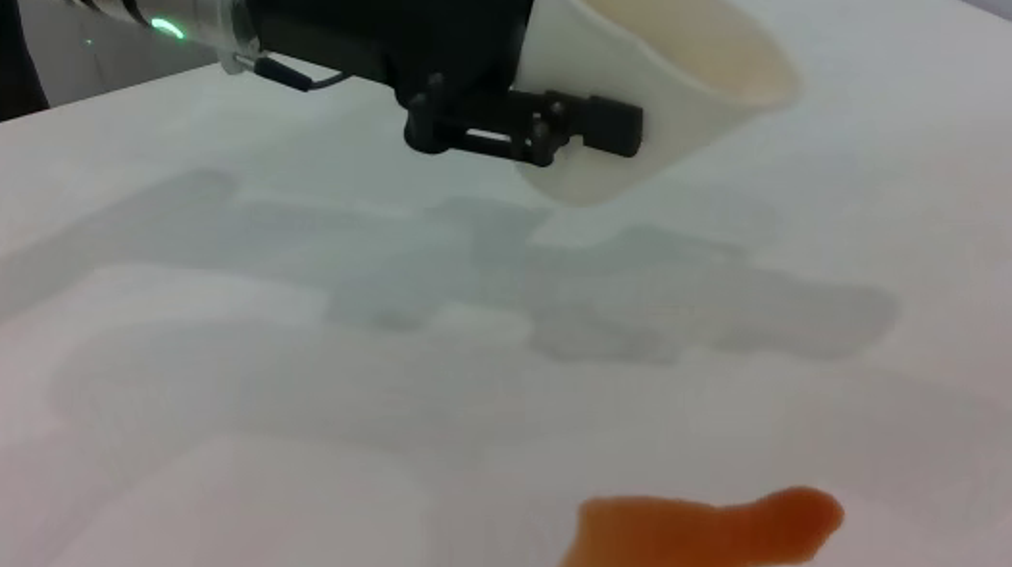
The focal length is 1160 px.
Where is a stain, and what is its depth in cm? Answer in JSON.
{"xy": [705, 535], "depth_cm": 36.2}
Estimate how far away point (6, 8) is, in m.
1.12
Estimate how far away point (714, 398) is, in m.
0.41
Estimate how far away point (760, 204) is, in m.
0.52
